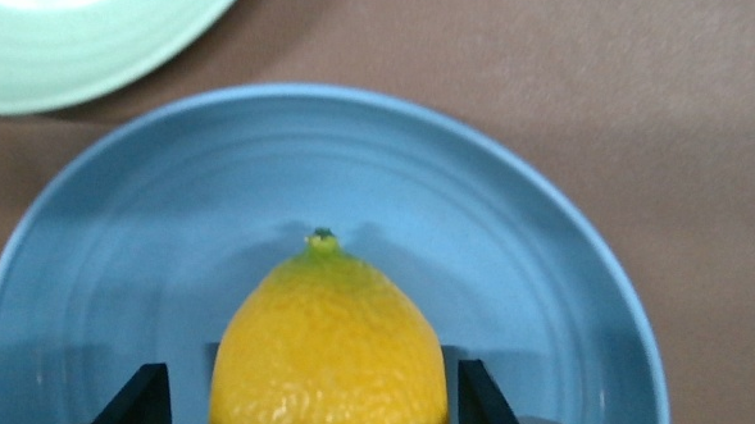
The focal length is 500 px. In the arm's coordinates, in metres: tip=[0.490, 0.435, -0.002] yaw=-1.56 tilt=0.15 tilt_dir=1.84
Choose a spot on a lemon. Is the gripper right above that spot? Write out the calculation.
Lemon: at (328, 365)
Spot straight below the gripper: (316, 366)
Offset right in the image ≈ 0.014 m
Offset up in the image ≈ 0.030 m
Image right, in the arm's axes = (cos(yaw), sin(yaw)) = (cos(-1.56), sin(-1.56)) = (0.011, -1.000)
Image up, in the arm's axes = (-sin(yaw), cos(yaw)) = (1.000, 0.011)
Move = offset right * image right + offset up * image up = 0.014 * (0.011, -1.000) + 0.030 * (1.000, 0.011) = (0.030, -0.014) m
Target = tip + move = (0.490, 0.435) + (0.030, -0.014) = (0.520, 0.421) m
Distance to move = sqrt(0.030^2 + (-0.014)^2) = 0.033 m
Lined up (within 0.02 m)? 0.033 >= 0.02, so no
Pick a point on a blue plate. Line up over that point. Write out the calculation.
Blue plate: at (318, 172)
Spot straight below the gripper: (316, 366)
Offset right in the image ≈ 0.005 m
Offset up in the image ≈ 0.066 m
Image right, in the arm's axes = (cos(yaw), sin(yaw)) = (cos(-1.56), sin(-1.56)) = (0.011, -1.000)
Image up, in the arm's axes = (-sin(yaw), cos(yaw)) = (1.000, 0.011)
Move = offset right * image right + offset up * image up = 0.005 * (0.011, -1.000) + 0.066 * (1.000, 0.011) = (0.066, -0.004) m
Target = tip + move = (0.490, 0.435) + (0.066, -0.004) = (0.556, 0.431) m
Distance to move = sqrt(0.066^2 + (-0.004)^2) = 0.066 m
Already lined up (within 0.02 m)? 0.066 >= 0.02, so no
